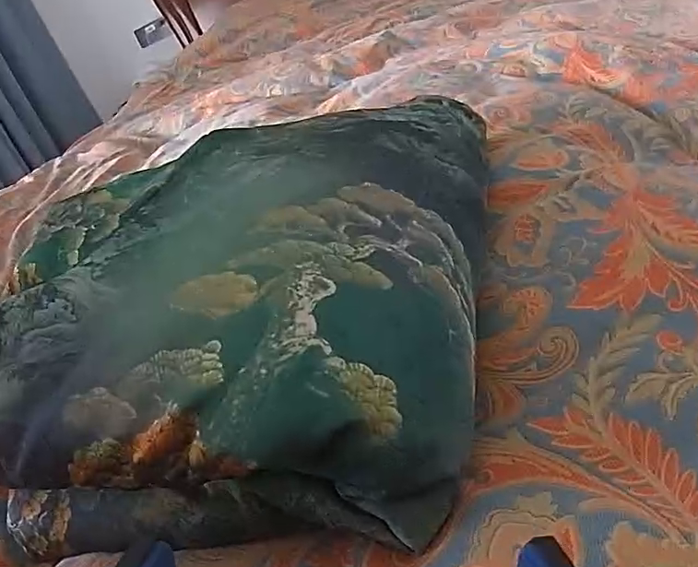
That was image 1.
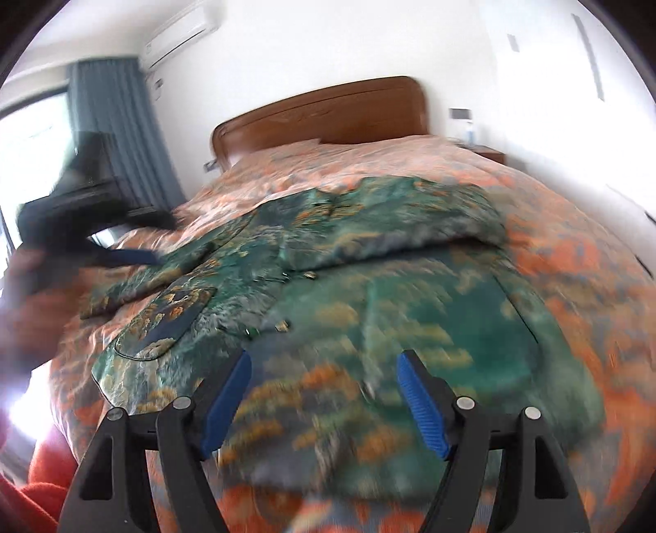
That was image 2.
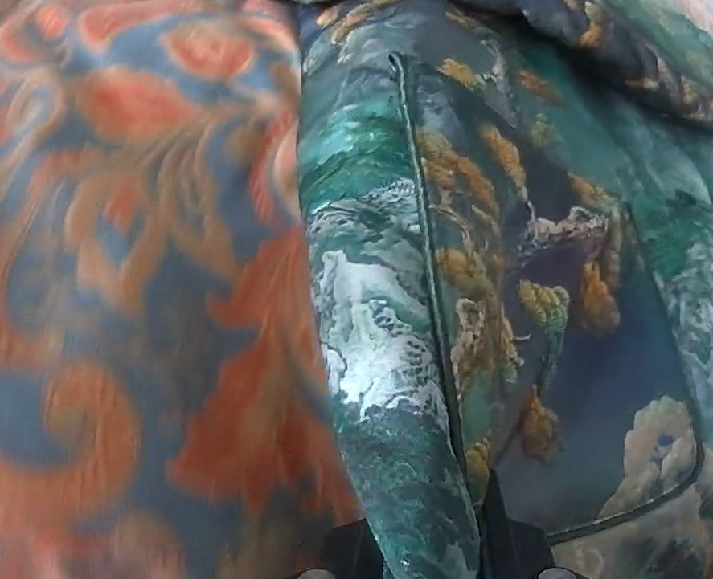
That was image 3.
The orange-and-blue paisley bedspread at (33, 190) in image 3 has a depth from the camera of 13 centimetres.
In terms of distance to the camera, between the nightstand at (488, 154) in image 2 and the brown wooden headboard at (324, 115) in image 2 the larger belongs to the brown wooden headboard.
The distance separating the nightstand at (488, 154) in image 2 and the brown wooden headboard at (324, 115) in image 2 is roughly 123 centimetres.
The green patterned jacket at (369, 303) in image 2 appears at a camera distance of 23 centimetres.
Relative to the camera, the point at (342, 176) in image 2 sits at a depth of 73 centimetres.
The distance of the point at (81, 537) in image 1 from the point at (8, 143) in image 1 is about 209 centimetres.
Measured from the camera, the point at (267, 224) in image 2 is 52 centimetres away.
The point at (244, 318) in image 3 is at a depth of 15 centimetres.
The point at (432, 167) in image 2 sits 67 centimetres from the camera.
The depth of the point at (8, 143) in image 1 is 183 centimetres.
